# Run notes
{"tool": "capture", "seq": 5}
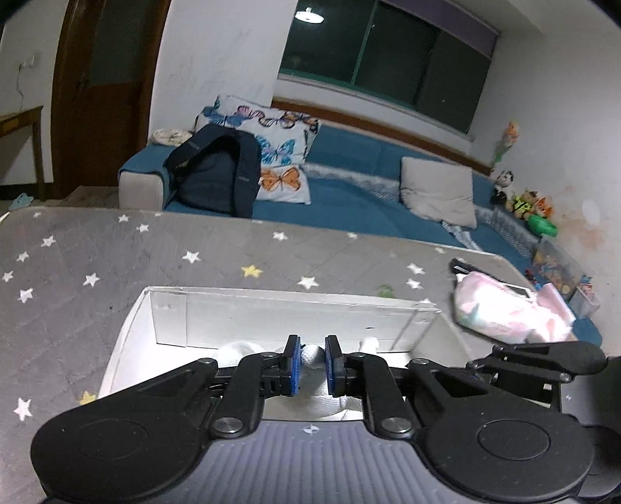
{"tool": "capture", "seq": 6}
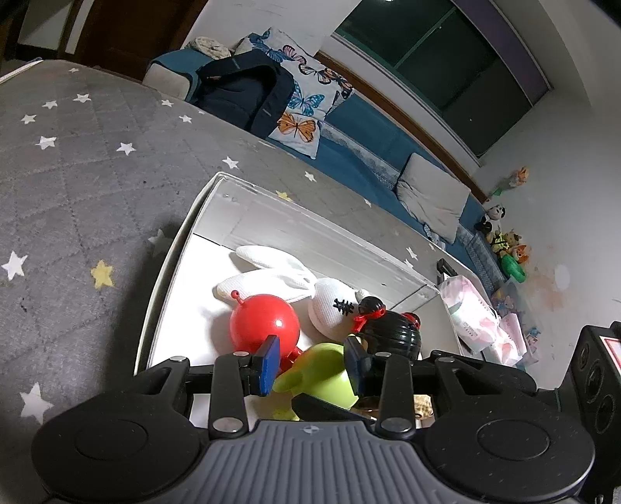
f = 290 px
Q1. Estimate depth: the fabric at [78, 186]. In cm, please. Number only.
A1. 18.7

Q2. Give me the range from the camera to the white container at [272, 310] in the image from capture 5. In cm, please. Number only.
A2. 23.6

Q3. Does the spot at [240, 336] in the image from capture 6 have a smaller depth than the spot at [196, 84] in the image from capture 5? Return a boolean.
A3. true

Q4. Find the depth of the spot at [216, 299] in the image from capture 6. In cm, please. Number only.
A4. 21.8

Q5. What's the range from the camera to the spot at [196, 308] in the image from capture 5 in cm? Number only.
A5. 21.9

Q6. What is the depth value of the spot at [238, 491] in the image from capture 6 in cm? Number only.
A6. 4.0

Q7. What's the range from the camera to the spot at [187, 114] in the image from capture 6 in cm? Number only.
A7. 35.5

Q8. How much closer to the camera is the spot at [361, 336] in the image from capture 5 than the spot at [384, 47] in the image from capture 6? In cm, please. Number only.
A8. 156.4

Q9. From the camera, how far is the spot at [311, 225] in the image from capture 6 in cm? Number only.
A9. 24.4

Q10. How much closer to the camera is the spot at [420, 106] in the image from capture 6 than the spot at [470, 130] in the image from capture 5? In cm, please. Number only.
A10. 40.4

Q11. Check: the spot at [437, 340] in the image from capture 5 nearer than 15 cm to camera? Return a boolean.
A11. false

